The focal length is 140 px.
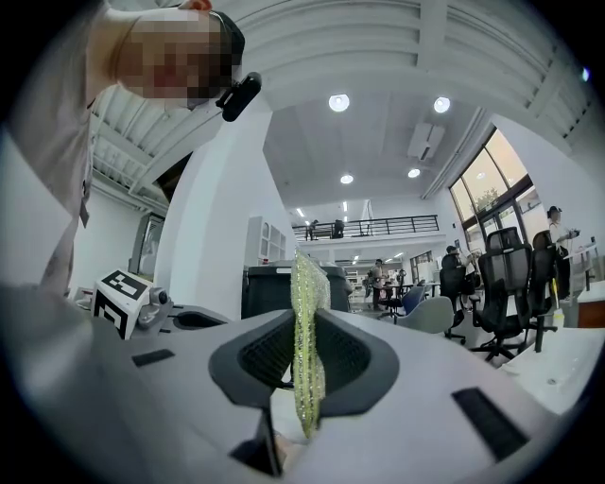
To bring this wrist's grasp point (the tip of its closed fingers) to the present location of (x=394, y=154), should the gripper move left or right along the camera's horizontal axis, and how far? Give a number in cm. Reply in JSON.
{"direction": "right", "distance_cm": 319.7}

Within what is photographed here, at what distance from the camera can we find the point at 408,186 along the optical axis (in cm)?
531.1

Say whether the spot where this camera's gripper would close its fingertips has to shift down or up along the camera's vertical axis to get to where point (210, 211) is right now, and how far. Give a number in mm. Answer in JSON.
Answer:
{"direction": "up", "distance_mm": 163}

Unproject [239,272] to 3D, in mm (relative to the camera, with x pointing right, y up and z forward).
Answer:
(-306, -149, 618)

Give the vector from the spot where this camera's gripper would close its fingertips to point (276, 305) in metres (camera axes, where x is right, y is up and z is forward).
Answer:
(-0.132, -0.257, 0.529)

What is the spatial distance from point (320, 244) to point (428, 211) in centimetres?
519.5

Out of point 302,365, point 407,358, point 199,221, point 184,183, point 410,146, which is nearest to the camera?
point 407,358

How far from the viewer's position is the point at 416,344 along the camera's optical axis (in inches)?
1.77

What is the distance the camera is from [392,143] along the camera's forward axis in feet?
12.489

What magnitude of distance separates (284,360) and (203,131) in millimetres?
1870

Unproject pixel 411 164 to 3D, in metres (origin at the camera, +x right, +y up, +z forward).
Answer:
(4.034, 2.920, 4.338)

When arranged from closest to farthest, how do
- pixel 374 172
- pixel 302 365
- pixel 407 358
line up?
1. pixel 407 358
2. pixel 302 365
3. pixel 374 172

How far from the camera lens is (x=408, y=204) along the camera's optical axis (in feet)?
18.342

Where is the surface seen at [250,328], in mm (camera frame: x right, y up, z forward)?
(-31, -49, 70)

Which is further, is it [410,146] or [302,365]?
[410,146]

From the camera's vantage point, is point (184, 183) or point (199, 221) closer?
point (199, 221)

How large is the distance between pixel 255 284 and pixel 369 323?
0.688 meters

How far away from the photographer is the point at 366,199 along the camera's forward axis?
6271 millimetres

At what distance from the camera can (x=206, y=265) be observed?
44.8 cm

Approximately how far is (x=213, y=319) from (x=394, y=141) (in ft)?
19.050

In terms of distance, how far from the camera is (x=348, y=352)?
0.066 m

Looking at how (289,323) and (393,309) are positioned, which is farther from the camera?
(393,309)

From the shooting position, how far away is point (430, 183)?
4.779 m

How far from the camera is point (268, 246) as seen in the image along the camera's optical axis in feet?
7.528

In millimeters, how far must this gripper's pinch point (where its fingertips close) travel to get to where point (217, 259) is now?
519

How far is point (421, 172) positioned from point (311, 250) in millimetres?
5710

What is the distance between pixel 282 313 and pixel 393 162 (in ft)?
20.596
